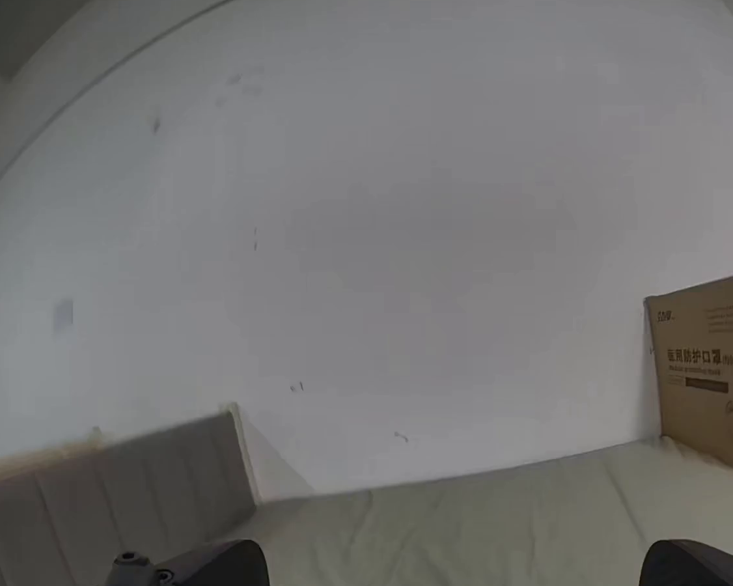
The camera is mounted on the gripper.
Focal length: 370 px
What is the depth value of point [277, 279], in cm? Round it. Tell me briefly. The camera sees point [277, 279] at a depth of 134 centimetres.
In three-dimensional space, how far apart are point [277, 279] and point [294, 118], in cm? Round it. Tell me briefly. The distance separating point [277, 279] and point [294, 118] is roughly 68 centimetres.
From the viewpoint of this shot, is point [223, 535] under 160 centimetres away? Yep
